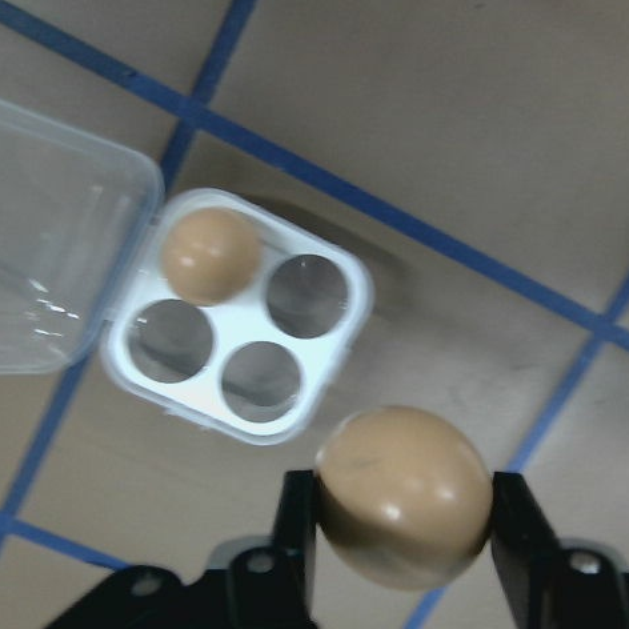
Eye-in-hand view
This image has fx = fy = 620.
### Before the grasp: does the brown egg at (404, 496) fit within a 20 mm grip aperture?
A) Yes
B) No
B

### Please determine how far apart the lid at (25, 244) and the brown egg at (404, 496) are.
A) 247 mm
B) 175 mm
A

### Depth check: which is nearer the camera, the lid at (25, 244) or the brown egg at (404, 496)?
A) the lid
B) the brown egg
B

